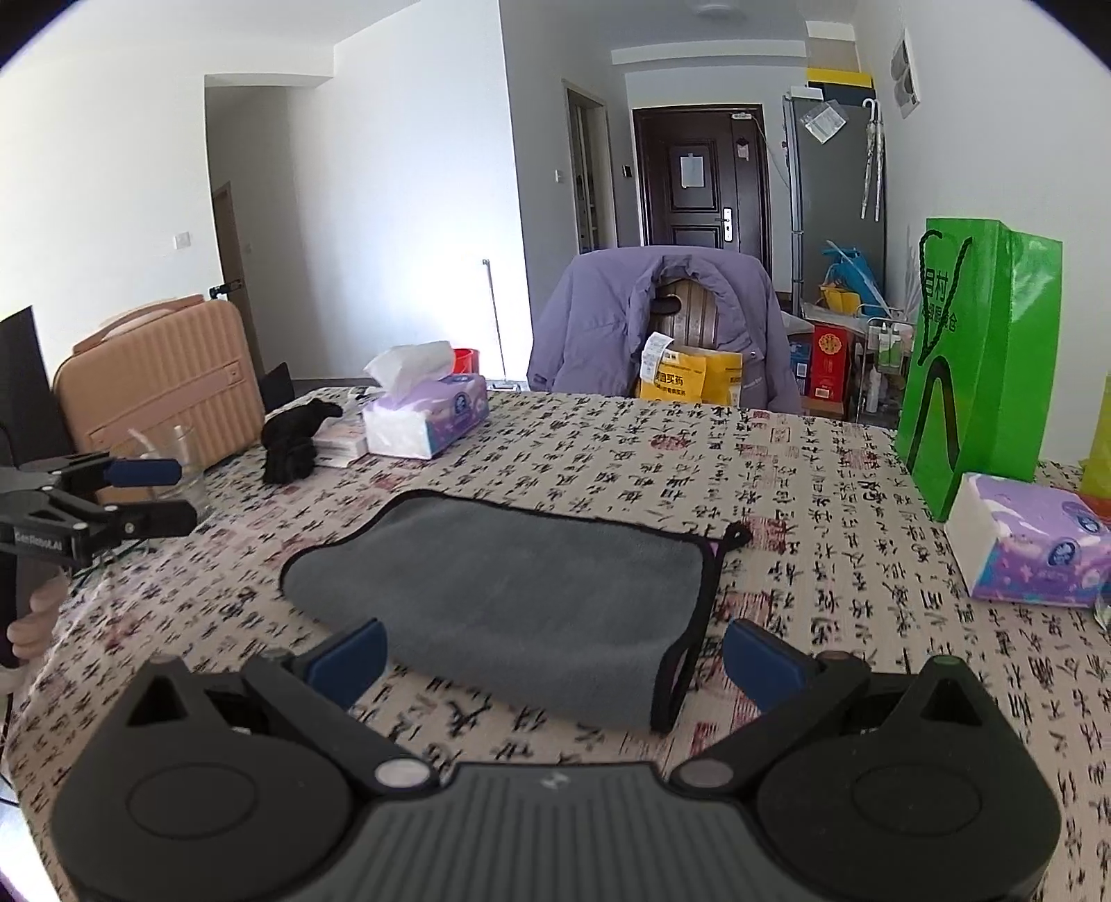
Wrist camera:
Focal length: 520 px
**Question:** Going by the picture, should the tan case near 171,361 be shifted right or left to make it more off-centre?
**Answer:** left

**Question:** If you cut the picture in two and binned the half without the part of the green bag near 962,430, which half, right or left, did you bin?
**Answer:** left

